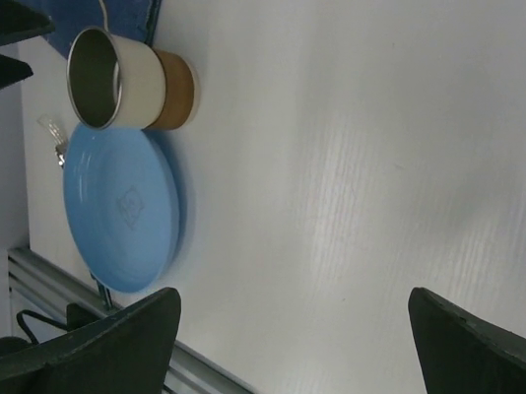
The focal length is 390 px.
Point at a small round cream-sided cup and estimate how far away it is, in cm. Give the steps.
Position in the image: (129, 84)
Opposite edges: (117, 126), (145, 44)
Span in pixels = √((145 - 117)² + (126 - 44)²) = 87 px
Actual span ≈ 7.1 cm
Depth = focal length × actual span / span in pixels = 390 × 7.1 / 87 = 31.8 cm
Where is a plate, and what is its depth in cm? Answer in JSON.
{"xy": [120, 196], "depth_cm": 44.1}
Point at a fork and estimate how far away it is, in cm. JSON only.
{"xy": [45, 122], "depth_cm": 51.0}
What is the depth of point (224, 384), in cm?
40.1
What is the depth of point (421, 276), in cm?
26.3
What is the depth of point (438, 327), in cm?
11.9
